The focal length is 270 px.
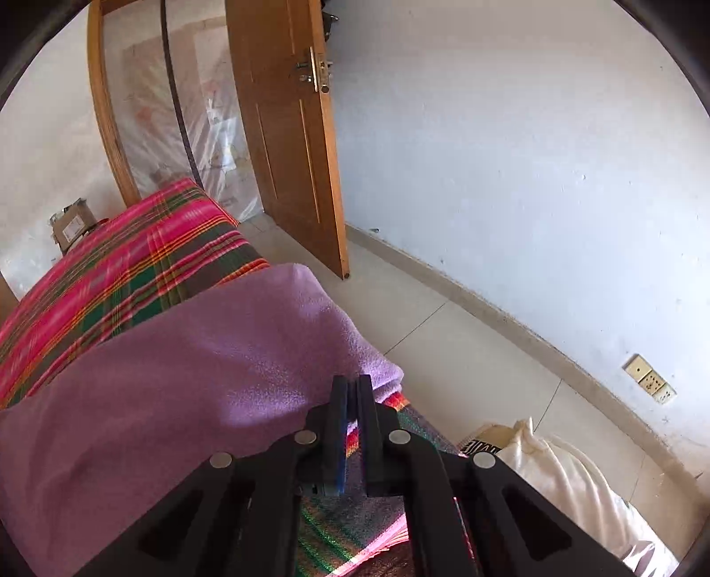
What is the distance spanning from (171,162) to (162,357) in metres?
1.719

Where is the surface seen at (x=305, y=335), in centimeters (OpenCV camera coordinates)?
(-2.6, 1.3, 14.7)

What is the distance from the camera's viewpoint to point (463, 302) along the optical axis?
1045 mm

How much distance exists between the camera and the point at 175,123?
3.502ft

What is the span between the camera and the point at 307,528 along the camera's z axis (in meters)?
0.087

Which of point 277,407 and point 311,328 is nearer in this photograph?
point 277,407

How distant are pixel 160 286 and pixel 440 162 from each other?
0.889m

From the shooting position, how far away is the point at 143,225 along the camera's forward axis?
34.0cm

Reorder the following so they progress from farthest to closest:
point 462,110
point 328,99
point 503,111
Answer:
point 328,99
point 462,110
point 503,111

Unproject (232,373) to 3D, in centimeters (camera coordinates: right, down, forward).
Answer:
(-6.2, 3.2, 13.0)

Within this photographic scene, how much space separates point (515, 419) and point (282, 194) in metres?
1.492

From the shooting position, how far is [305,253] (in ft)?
4.665

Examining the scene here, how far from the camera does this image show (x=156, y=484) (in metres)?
0.089

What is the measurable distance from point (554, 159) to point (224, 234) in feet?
2.575

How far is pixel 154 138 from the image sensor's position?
1.025 meters

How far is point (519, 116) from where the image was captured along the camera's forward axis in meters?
0.489

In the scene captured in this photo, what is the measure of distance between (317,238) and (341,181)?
330mm

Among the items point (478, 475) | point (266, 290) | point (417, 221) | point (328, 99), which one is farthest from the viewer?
point (417, 221)

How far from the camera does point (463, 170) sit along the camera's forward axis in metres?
0.739

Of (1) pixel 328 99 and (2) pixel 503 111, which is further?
(1) pixel 328 99

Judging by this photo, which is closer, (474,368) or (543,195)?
(543,195)

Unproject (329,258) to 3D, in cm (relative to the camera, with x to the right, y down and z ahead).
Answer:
(-10.9, -24.7, 126.1)

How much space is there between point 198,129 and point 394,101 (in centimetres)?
123.2
